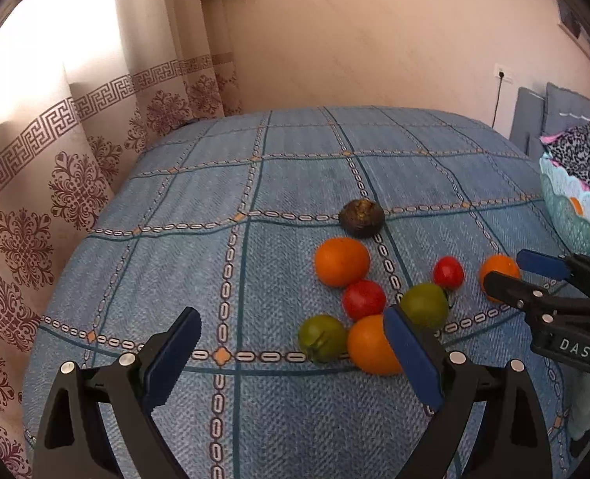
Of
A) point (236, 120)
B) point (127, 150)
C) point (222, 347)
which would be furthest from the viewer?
point (236, 120)

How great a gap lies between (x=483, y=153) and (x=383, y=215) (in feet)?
0.986

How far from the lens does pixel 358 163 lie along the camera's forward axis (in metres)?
0.297

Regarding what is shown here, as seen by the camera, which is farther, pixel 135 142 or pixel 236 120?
pixel 236 120

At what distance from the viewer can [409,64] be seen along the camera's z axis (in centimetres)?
86.3

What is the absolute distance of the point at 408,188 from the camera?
25.4 cm

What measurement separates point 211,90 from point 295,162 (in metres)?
0.605

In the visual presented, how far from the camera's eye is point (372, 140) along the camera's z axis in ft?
1.134

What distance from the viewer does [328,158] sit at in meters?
0.310

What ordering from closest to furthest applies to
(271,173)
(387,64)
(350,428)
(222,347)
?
(350,428)
(222,347)
(271,173)
(387,64)

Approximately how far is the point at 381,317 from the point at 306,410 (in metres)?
0.069

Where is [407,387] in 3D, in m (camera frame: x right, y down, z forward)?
(0.070, 0.091, 0.116)

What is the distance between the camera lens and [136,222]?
0.241 meters

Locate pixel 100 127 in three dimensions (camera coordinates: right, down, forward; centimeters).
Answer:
(-37.6, -22.0, 31.5)

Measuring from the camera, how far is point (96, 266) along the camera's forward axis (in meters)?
0.193

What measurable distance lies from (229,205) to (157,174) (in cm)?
16.5

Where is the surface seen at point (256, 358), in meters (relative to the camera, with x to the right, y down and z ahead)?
(-0.024, 0.074, 0.136)

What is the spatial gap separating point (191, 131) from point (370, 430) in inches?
21.78

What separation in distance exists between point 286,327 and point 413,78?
4.299 ft

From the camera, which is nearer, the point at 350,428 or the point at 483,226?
the point at 350,428

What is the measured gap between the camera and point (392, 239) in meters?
0.202

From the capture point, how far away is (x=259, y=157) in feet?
1.046

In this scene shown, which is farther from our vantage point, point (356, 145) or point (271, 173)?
point (356, 145)
